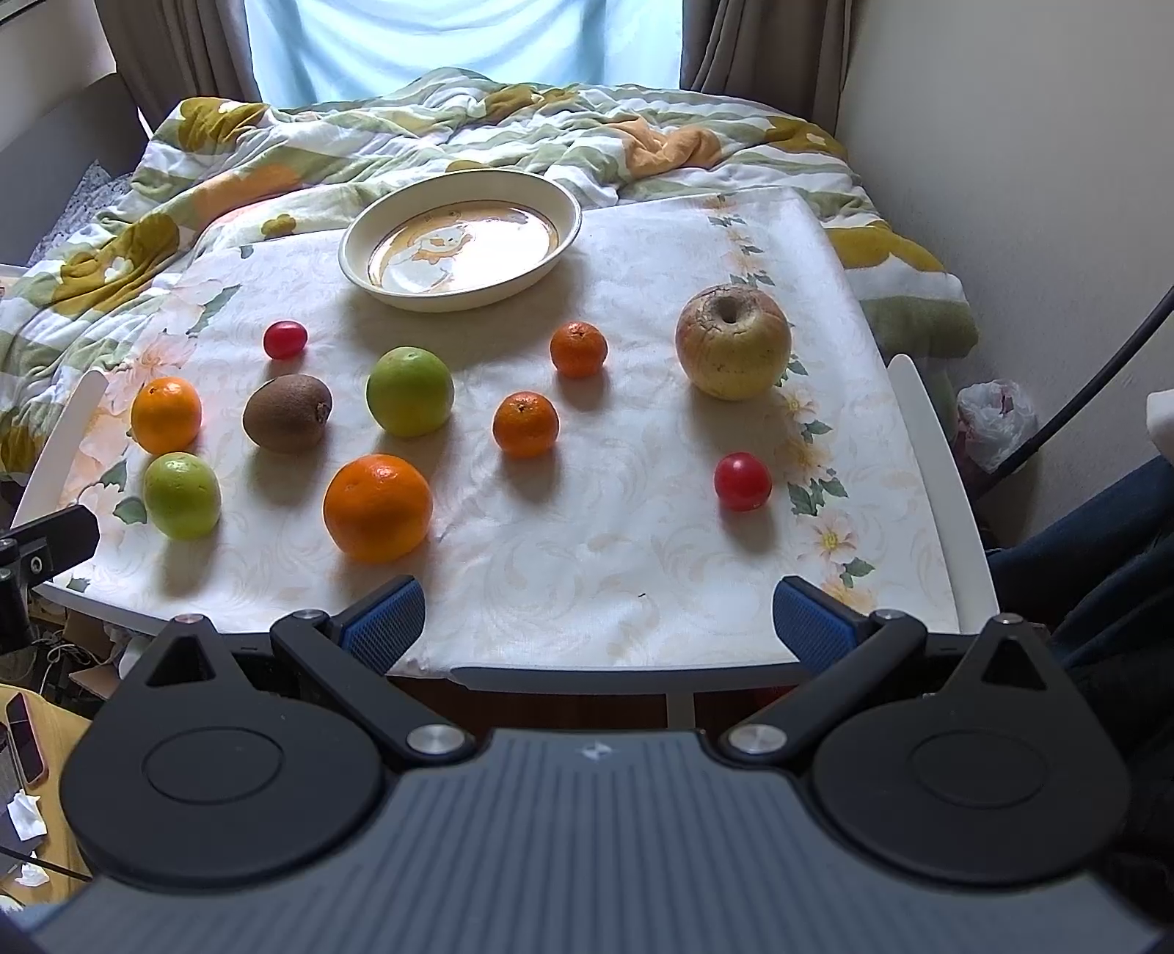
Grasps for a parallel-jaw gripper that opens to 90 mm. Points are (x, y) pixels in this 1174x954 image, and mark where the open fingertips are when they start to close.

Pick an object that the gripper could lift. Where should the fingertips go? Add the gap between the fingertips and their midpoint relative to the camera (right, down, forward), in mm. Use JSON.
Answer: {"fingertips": [[350, 405], [484, 400]], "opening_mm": 86, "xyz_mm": [-108, -32, 315]}

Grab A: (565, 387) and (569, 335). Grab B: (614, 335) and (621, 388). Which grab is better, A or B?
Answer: A

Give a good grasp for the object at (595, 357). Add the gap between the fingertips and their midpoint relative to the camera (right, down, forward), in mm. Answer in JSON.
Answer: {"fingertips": [[549, 387], [617, 345]], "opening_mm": 56, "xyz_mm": [-6, -56, 340]}

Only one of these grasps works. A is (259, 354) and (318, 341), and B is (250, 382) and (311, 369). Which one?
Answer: A

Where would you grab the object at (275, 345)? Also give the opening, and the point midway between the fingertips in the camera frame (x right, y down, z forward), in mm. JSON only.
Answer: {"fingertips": [[255, 360], [322, 335]], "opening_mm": 57, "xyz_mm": [-226, -80, 354]}

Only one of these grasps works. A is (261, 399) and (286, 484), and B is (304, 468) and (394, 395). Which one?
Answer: A

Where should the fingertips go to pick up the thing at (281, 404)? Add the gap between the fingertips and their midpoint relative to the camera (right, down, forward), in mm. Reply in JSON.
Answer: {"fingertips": [[241, 448], [348, 396]], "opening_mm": 81, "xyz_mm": [-191, -21, 309]}

